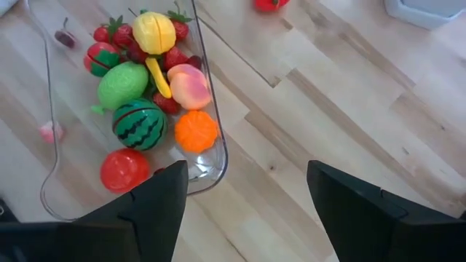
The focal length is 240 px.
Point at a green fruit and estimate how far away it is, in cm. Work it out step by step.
Location: (124, 83)
Edge pixels: (98, 96), (147, 71)
Apparent span = √((147 − 98)² + (96 − 71)²) = 55 px
Real span ≈ 6.6 cm
Depth = focal length × real span ÷ apparent span = 240 × 6.6 ÷ 55 = 28.8 cm
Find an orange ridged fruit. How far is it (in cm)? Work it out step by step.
Location: (196, 127)
Edge pixels: (181, 147), (210, 117)
Apparent span = √((210 − 181)² + (147 − 117)²) = 42 px
Real span ≈ 5.0 cm
Depth = focal length × real span ÷ apparent span = 240 × 5.0 ÷ 42 = 28.6 cm
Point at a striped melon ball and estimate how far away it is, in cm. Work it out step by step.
Location: (140, 124)
Edge pixels: (118, 137), (162, 112)
Apparent span = √((162 − 118)² + (137 − 112)²) = 51 px
Real span ≈ 5.6 cm
Depth = focal length × real span ÷ apparent span = 240 × 5.6 ÷ 51 = 26.4 cm
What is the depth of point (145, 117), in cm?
26.0
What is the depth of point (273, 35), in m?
0.34
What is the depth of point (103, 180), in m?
0.27
